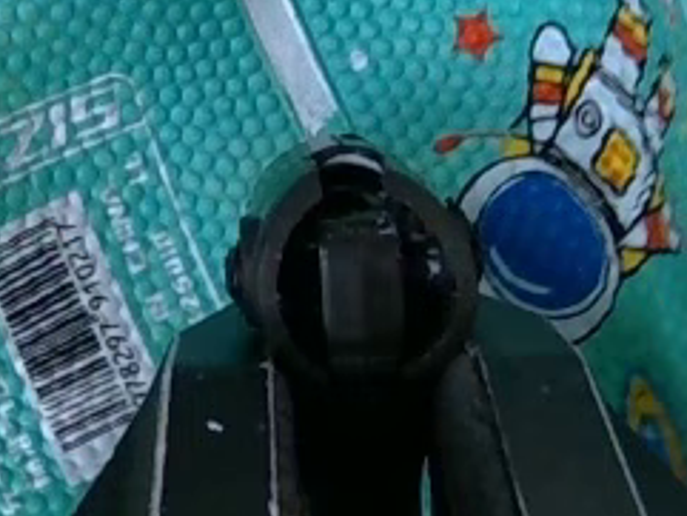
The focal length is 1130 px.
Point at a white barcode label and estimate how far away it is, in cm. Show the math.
Pixel: (44, 266)
Edges: (15, 364), (130, 315)
Apparent size = √((130 - 15)² + (364 - 315)²) = 125 px
Actual size ≈ 1.3 cm
Distance = focal length · actual size / apparent size = 1130 · 1.3 / 125 = 11.8 cm
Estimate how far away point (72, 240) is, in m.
0.122
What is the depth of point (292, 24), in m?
0.125
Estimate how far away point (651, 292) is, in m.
0.103
